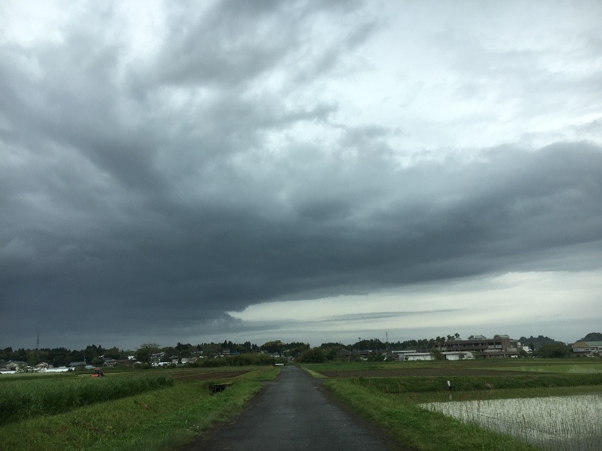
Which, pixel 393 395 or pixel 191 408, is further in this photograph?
pixel 393 395

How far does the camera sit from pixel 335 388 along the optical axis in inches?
1563

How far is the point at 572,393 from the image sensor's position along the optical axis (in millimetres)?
41344

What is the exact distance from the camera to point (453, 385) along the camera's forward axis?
49.2 meters

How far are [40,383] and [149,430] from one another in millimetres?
13281

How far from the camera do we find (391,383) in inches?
1957

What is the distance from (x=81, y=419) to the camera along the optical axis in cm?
2181

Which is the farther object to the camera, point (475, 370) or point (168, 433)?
point (475, 370)

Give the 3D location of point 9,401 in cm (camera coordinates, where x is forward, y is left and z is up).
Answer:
(2127, 1304, -788)

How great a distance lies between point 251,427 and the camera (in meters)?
19.3

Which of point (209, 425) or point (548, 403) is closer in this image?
point (209, 425)

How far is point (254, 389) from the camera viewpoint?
42.2 m

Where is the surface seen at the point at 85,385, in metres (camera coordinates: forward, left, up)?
(30.88, 13.94, -10.36)

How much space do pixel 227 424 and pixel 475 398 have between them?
24.2 m

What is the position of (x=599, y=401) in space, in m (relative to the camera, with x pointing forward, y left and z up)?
(33.03, -20.71, -12.25)

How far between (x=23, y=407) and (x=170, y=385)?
26001 mm

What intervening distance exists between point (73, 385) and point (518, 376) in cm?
4868

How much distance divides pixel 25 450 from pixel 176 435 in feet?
17.3

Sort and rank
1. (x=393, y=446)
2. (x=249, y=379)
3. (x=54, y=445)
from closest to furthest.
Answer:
(x=393, y=446), (x=54, y=445), (x=249, y=379)

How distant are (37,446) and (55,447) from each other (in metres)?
0.71

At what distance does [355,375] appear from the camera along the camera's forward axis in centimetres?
6744

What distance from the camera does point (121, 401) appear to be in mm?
29625

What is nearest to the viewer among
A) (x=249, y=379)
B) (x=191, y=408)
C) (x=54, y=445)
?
(x=54, y=445)
